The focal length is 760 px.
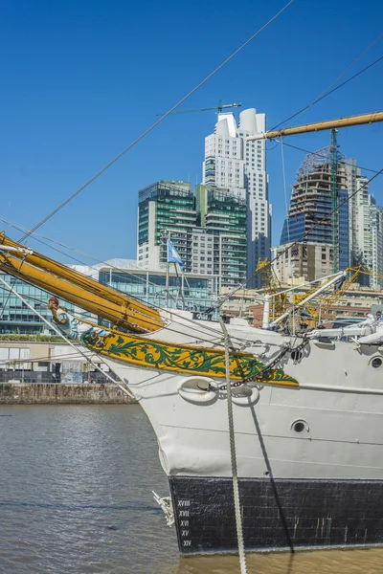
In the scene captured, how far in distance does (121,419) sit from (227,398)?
3130 centimetres

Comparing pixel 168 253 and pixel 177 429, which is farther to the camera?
pixel 168 253

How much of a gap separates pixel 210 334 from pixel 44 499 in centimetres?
839

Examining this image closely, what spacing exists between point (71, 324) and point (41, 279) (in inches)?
39.0

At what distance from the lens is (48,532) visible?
16578mm

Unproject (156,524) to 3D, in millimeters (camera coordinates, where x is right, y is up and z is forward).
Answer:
(-785, -5346, 17172)

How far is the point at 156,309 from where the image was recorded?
603 inches

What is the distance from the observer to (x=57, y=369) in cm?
6588

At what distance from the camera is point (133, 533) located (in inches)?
643

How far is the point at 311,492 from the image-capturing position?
1439 centimetres

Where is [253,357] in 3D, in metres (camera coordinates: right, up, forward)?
(1.15, -1.31, 14.23)

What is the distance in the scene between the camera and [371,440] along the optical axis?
47.8ft

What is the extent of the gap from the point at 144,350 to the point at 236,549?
4082 mm

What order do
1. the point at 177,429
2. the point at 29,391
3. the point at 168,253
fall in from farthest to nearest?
1. the point at 29,391
2. the point at 168,253
3. the point at 177,429

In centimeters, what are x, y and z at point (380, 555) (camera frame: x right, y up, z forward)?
(361, -512, 1458)

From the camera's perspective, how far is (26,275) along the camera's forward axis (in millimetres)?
13672

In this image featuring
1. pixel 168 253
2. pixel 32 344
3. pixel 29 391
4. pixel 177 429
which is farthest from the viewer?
pixel 32 344

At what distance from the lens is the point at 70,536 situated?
1627 cm

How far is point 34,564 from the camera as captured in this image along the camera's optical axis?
565 inches

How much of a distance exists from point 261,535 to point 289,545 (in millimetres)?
607

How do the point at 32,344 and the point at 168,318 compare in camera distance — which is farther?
the point at 32,344

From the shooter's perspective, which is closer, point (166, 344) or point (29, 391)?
point (166, 344)

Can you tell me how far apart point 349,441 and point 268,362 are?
2.18 meters
